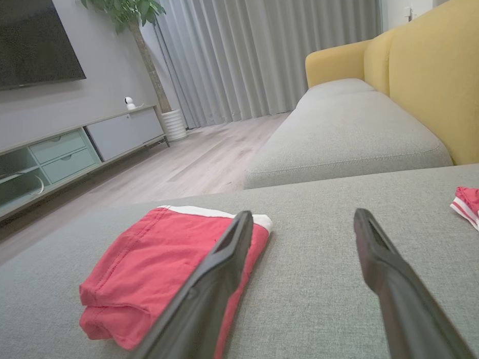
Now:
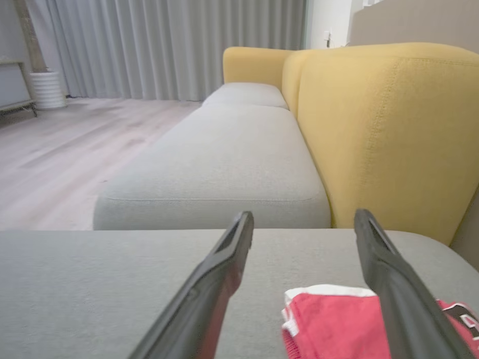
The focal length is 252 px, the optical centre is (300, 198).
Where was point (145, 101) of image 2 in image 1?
[244, 120]
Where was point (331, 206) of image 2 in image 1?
[452, 157]
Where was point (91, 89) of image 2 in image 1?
[202, 119]
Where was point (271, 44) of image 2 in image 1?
[347, 41]
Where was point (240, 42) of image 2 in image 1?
[318, 48]
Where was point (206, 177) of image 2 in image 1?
[327, 146]
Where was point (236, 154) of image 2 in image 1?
[346, 126]
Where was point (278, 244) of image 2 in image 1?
[419, 173]
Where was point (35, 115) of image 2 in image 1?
[168, 145]
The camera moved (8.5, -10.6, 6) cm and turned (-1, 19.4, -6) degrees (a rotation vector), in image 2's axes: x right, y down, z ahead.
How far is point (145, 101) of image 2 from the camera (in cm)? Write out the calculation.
Match in image 1: (244, 120)
Lens distortion: small
Corrected for the turn = (244, 120) rotated by (1, -19.4, 6) degrees = (153, 92)
Shift in y = 92 - 101 = -9 px, too small to triangulate
Estimated depth ≈ 318.4 cm
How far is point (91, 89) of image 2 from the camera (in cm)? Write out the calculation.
Match in image 1: (202, 119)
Lens distortion: too large to triangulate
Estimated depth ≈ 316.6 cm
